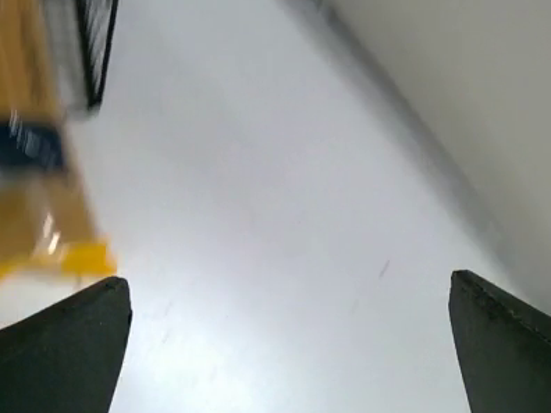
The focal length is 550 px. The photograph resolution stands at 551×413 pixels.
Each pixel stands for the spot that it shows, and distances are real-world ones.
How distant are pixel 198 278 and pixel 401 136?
0.29 metres

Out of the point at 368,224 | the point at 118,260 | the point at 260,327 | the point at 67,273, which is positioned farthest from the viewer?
the point at 368,224

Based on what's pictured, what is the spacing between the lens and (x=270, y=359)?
442 millimetres

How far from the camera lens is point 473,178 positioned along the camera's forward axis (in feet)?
1.85

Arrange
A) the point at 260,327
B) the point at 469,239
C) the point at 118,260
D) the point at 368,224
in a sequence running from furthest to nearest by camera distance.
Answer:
the point at 469,239 → the point at 368,224 → the point at 260,327 → the point at 118,260

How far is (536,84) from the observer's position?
0.46m

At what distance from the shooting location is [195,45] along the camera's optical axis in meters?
0.49

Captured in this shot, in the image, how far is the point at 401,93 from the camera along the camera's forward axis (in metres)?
0.56

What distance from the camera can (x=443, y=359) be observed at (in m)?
0.54

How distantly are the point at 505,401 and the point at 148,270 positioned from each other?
0.34m

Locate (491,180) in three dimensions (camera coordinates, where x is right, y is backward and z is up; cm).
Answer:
(22.2, -55.1, 2.7)

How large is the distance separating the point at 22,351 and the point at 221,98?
0.41 m

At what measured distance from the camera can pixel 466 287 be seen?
0.13m

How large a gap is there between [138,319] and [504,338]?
0.33 meters

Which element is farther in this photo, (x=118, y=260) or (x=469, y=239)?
(x=469, y=239)

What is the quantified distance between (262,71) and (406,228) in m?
0.21

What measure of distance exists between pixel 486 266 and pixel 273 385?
0.30 metres

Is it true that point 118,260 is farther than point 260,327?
No

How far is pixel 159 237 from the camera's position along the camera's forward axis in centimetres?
42.5

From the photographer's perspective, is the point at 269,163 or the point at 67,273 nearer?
the point at 67,273

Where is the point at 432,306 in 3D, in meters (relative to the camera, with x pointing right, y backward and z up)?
(0.159, -0.548, -0.102)

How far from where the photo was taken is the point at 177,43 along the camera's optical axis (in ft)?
1.59

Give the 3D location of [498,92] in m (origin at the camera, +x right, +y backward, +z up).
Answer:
(0.203, -0.488, 0.104)
